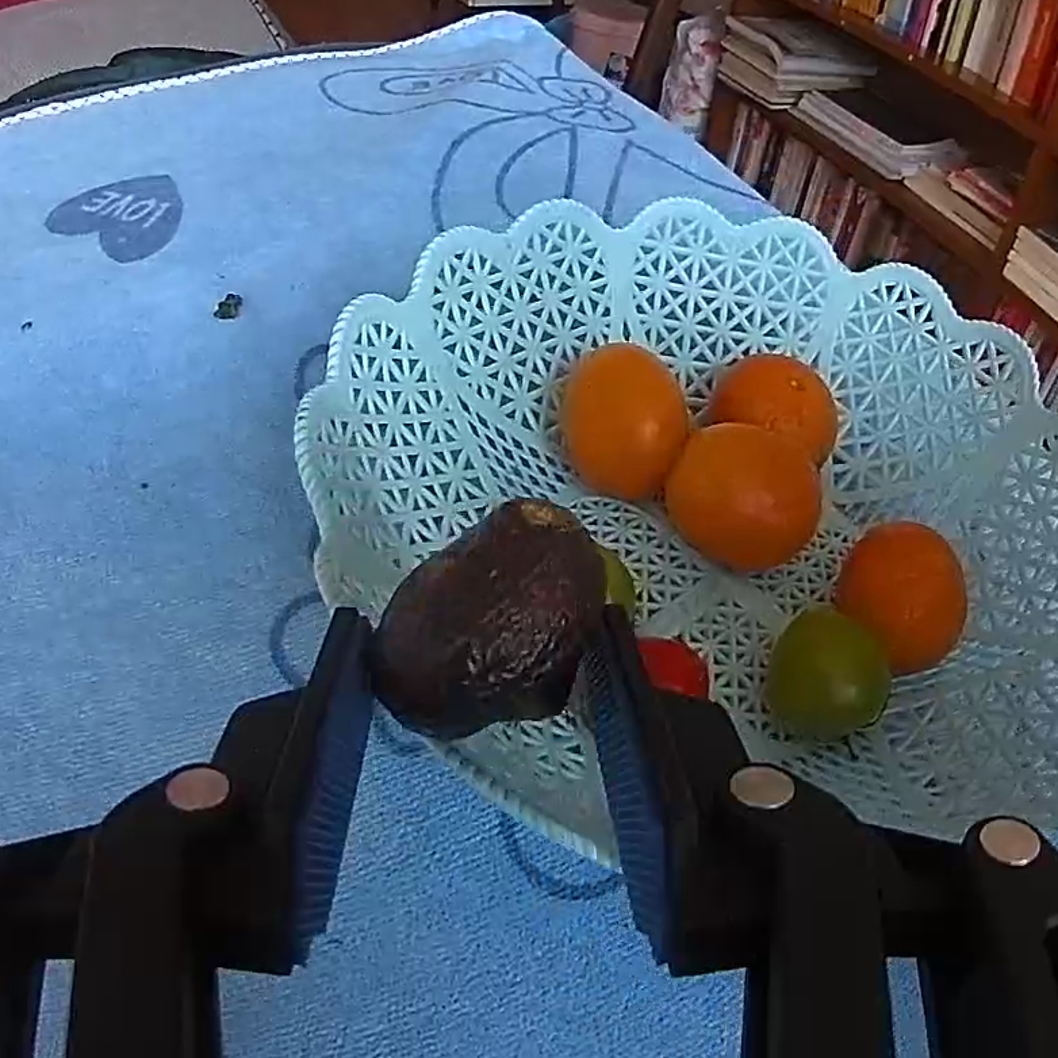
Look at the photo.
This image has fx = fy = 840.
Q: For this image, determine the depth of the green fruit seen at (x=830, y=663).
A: Maybe 0.167 m.
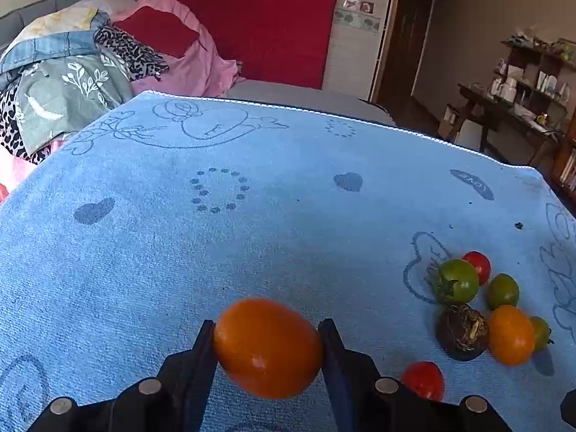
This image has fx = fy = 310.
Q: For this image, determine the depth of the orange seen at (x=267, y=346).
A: Maybe 0.097 m.
